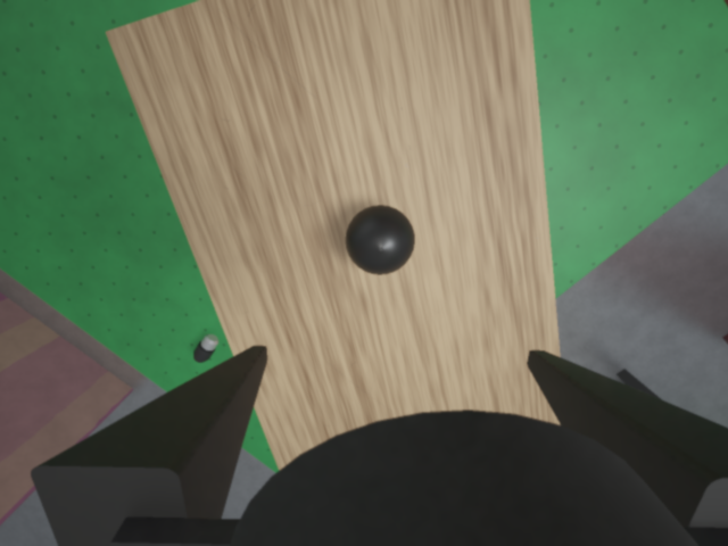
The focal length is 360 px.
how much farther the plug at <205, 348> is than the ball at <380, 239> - 9 cm
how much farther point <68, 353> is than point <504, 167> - 104 cm
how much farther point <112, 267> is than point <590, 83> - 6 cm
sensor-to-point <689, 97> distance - 34 cm
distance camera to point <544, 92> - 34 cm
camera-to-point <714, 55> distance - 33 cm
